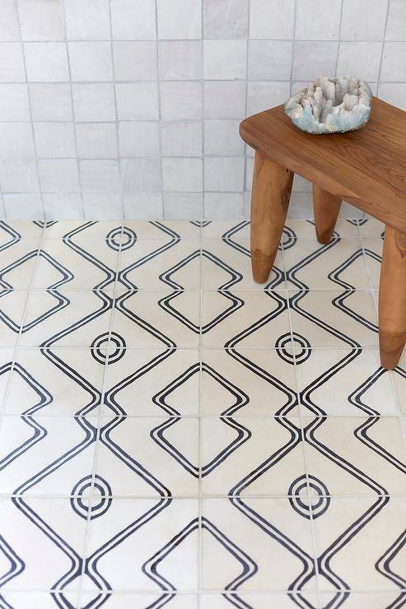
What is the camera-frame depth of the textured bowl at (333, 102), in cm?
162.1
